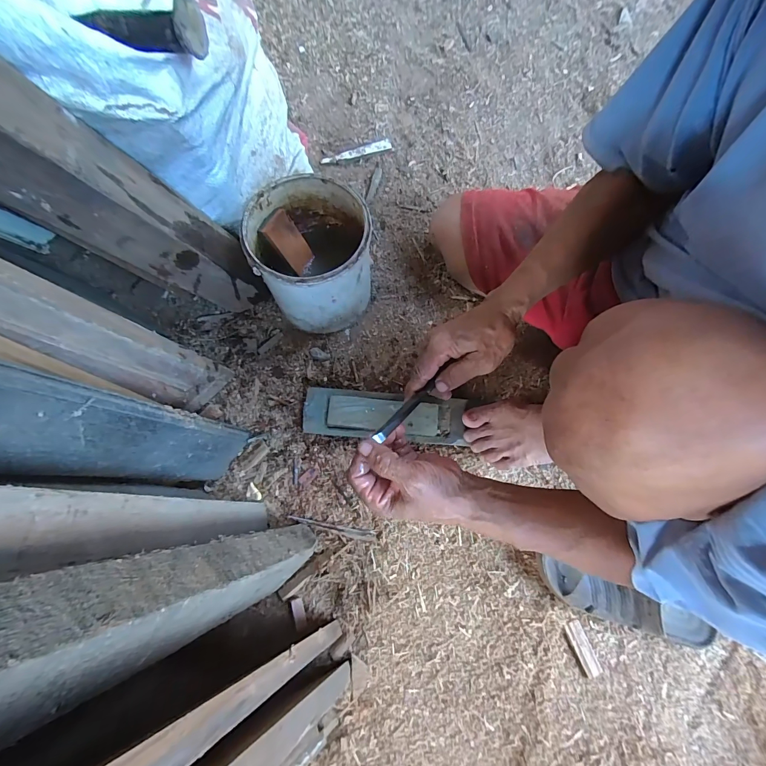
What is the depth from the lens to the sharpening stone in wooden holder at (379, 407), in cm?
58.9
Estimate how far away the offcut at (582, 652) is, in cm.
54.1
